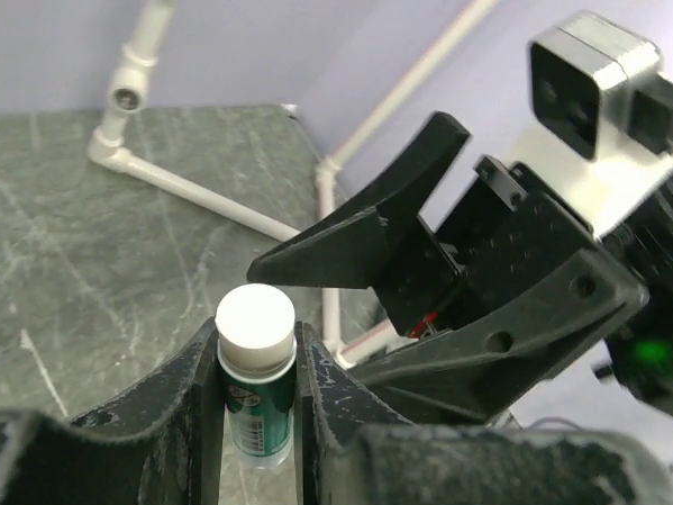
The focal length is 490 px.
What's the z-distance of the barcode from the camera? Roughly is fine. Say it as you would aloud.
thirteen centimetres
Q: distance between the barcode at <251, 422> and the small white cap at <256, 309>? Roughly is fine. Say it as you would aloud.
four centimetres
